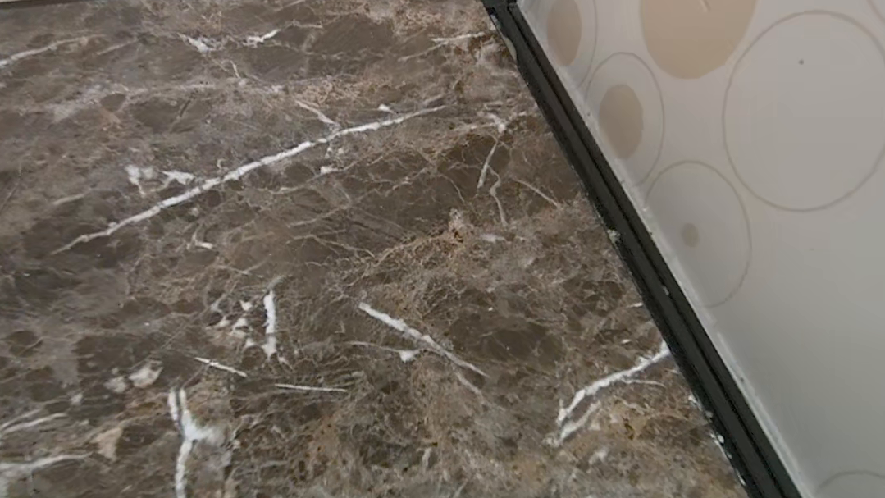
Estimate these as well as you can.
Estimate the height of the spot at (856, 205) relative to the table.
Measured up from the table, the spot at (856, 205) is at 3.3 inches.
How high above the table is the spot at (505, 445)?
The spot at (505, 445) is 0.0 inches above the table.
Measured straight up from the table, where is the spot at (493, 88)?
The spot at (493, 88) is 0.0 inches above the table.
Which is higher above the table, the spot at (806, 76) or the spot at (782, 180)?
Of the spot at (806, 76) and the spot at (782, 180), the spot at (806, 76) is higher.
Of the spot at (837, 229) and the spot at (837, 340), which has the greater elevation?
The one that's higher is the spot at (837, 229).
